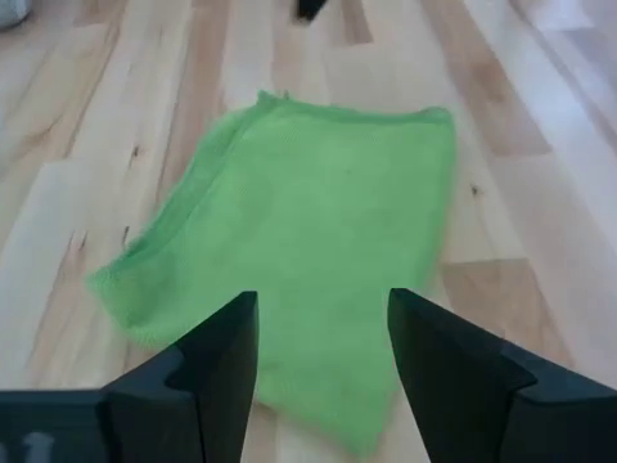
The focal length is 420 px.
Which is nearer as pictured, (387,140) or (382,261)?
(382,261)

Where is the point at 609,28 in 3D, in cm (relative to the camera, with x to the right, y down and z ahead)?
(23.8, -16.0, 34.4)

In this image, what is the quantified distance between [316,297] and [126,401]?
181 mm

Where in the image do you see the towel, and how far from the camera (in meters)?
(305, 232), 0.240 meters

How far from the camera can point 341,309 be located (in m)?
0.210

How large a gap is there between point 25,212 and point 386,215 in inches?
9.36

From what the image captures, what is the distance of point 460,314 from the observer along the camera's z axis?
0.206 metres

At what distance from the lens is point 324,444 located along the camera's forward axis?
0.174m

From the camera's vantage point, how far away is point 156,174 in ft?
0.923

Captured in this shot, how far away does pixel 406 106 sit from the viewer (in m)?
0.305

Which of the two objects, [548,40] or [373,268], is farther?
[548,40]

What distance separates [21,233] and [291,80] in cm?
22.6

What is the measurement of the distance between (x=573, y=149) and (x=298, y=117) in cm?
17.6

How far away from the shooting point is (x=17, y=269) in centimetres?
24.1

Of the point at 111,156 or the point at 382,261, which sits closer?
the point at 382,261

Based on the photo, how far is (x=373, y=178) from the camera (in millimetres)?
260

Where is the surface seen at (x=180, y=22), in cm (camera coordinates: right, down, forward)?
(-12.9, -21.0, 41.1)

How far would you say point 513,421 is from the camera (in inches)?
2.29
